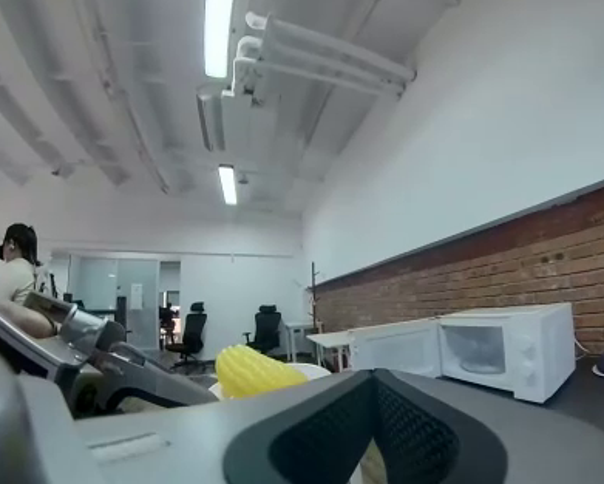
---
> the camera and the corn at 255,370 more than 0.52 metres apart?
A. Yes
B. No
B
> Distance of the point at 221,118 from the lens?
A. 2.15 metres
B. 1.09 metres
A
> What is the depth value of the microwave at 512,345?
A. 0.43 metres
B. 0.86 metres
A
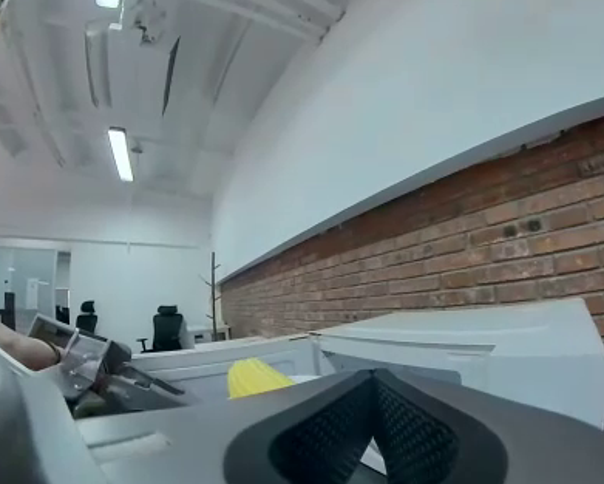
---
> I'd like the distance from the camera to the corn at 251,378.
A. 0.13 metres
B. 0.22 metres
B
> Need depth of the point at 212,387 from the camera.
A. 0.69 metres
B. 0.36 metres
B
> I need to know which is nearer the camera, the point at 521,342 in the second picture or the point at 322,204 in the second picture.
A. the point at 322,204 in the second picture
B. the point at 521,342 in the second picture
B
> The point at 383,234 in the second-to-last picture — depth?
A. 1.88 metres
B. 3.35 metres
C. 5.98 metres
A
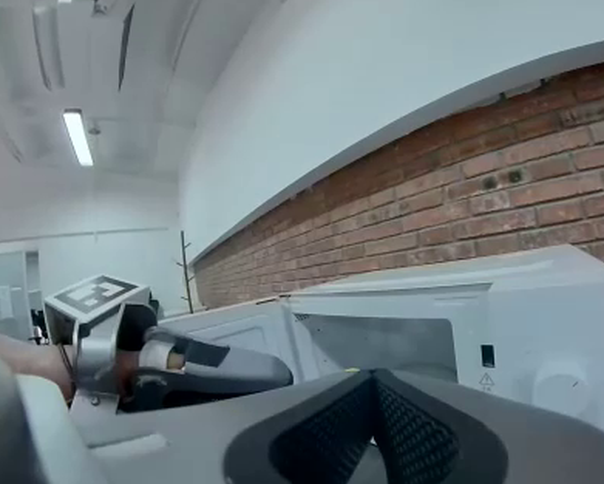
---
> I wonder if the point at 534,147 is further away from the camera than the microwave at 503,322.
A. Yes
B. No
A
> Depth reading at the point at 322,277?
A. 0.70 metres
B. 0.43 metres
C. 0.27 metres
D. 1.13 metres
D
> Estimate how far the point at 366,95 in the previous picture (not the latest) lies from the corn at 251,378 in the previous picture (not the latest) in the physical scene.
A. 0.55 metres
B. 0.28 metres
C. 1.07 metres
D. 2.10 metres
C
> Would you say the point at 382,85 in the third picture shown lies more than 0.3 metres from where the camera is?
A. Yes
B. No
A
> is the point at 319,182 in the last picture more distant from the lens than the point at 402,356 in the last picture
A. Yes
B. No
A
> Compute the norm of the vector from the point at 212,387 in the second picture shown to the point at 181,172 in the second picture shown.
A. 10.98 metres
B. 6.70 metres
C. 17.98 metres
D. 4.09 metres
D
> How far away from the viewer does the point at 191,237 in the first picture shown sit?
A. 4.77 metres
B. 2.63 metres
A
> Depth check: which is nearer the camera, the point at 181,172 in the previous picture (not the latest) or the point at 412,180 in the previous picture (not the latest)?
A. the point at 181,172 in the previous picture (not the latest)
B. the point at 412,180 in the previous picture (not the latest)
B
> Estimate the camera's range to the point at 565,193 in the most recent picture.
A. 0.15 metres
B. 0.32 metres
B
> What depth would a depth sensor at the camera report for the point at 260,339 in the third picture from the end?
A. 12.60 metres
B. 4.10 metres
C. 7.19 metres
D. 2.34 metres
B
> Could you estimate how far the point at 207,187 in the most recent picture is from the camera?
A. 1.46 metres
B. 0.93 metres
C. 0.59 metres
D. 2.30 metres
D
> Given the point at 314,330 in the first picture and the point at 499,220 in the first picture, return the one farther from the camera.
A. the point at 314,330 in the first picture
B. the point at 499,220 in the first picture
A
